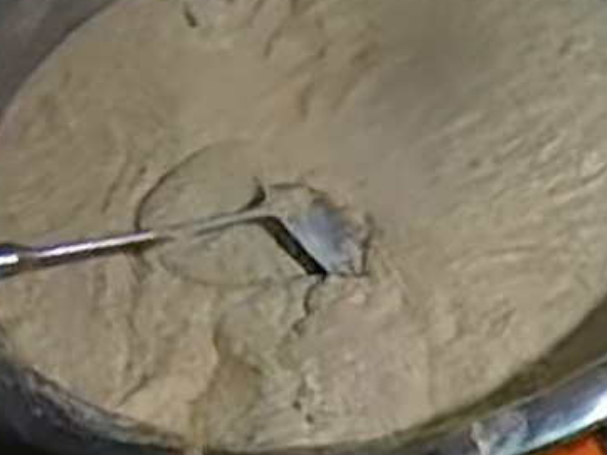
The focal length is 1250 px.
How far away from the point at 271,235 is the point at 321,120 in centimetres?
11.8

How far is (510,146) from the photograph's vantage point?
867mm

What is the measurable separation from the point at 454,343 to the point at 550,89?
23.0cm

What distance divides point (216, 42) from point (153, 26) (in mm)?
54

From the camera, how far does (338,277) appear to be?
81.3 centimetres

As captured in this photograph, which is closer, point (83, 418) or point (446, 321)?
point (83, 418)

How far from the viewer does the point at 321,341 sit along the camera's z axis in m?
0.77

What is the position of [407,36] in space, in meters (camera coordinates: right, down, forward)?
(0.080, -0.147, 0.948)

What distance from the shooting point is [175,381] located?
780 mm

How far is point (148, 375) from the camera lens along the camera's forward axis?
2.577 ft

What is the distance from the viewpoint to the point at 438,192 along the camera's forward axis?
0.86 m

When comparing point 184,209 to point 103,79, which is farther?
point 103,79

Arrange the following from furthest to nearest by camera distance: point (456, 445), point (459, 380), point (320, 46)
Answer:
point (320, 46), point (459, 380), point (456, 445)

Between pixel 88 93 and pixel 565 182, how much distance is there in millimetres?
365

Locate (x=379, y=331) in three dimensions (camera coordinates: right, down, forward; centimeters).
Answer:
(4.7, 6.5, 77.7)

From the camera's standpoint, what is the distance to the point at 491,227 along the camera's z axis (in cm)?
82.8

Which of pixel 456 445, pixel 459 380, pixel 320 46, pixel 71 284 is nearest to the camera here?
pixel 456 445

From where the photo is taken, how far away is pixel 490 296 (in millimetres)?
790

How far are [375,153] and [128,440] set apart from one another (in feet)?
1.01

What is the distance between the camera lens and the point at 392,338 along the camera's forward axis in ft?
2.54

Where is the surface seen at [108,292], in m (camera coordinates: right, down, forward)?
(-0.126, 0.042, 0.829)

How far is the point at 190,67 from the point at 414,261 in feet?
0.88
